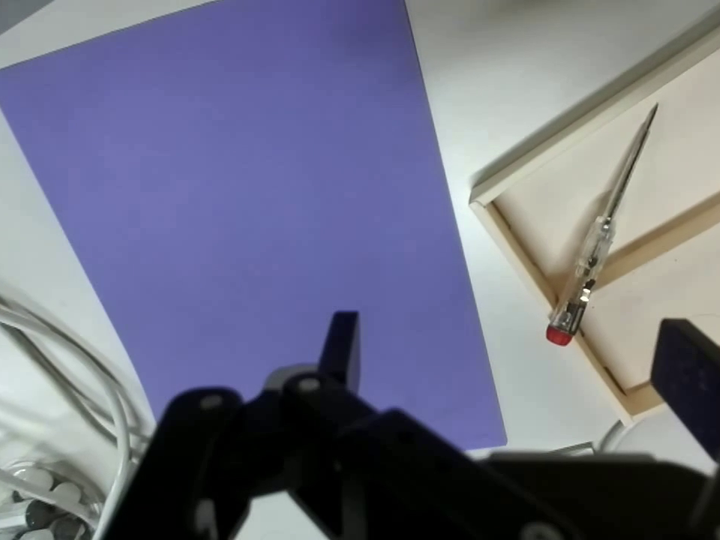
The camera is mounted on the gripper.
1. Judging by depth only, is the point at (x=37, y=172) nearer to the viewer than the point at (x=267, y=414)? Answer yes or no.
no
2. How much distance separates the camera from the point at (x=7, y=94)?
I'd estimate 0.358 m.
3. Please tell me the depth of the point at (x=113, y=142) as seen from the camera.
Roughly 0.357 m from the viewpoint.
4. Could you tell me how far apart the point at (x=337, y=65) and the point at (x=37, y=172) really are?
Approximately 0.212 m.
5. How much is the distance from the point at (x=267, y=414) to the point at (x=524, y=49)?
approx 0.253 m
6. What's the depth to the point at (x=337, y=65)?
Somewhere near 0.312 m.
